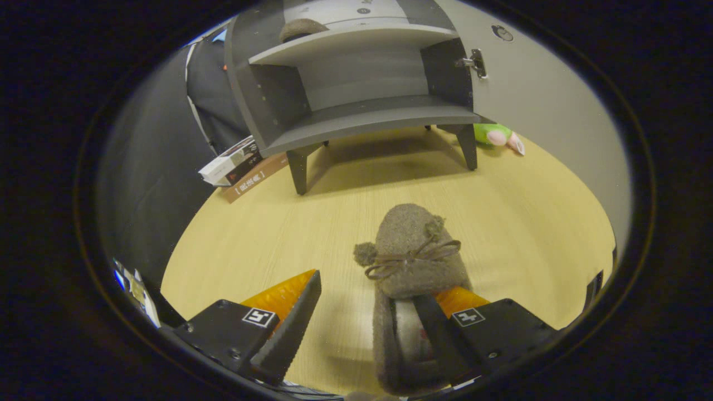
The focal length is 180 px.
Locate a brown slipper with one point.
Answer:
[412, 262]

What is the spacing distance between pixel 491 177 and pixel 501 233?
15.0cm

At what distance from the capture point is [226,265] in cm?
25.0

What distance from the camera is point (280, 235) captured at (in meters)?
0.285

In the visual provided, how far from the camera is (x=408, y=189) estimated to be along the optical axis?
304 mm

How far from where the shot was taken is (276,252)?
0.256 m

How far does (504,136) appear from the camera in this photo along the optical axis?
270 mm

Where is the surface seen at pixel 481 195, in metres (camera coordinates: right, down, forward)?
(0.192, -0.023, 0.247)

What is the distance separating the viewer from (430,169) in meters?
0.339

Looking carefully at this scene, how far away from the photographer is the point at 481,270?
0.155m

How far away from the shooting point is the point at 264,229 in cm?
30.9

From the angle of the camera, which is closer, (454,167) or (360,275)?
(360,275)

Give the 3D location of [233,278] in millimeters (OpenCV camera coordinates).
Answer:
(-210, 132, 223)

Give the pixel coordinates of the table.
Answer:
[529, 234]

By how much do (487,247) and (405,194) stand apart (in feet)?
0.531

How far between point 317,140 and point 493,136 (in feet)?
1.146

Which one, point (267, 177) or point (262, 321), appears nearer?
point (262, 321)

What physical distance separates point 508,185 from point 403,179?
0.675 feet

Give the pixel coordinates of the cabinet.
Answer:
(356, 83)

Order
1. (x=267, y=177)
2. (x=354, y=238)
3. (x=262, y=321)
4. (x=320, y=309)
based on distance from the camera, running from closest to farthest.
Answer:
(x=262, y=321) < (x=320, y=309) < (x=354, y=238) < (x=267, y=177)
